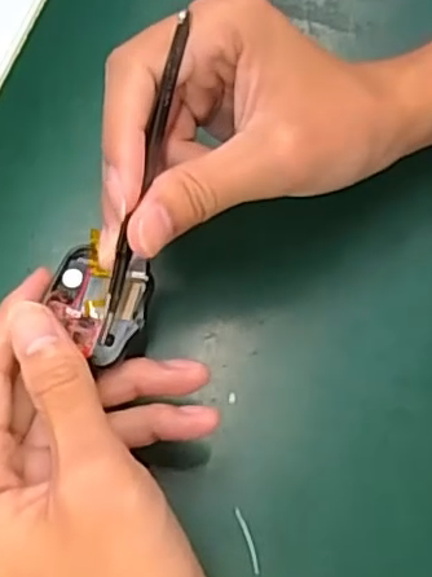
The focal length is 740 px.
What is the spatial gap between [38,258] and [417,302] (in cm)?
16.9

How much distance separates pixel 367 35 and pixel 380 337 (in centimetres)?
16.0

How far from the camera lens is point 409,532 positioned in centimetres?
30.9

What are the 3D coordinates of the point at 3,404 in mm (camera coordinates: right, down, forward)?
(-71, 38, 250)

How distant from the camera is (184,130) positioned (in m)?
0.278

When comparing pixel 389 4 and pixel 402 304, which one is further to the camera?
pixel 389 4

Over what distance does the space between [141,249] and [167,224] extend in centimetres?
1.3

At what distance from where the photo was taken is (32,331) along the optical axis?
0.251m

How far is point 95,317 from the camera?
26.0 centimetres

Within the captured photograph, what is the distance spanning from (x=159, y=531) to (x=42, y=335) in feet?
0.237

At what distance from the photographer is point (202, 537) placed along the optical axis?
0.301m

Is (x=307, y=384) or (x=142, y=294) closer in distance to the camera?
(x=142, y=294)

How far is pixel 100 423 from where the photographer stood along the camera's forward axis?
23.8 cm

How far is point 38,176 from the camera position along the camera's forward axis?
1.127 feet

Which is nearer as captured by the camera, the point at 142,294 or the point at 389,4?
the point at 142,294

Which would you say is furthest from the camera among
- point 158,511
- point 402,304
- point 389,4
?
point 389,4

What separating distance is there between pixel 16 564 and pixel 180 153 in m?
0.149

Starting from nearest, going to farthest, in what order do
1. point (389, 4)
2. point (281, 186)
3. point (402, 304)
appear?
point (281, 186), point (402, 304), point (389, 4)

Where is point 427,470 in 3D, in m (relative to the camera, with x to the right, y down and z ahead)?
(0.082, 0.070, 0.316)

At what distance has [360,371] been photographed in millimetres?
327

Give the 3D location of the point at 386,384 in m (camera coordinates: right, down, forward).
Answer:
(0.070, 0.039, 0.326)

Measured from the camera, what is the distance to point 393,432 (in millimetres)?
320
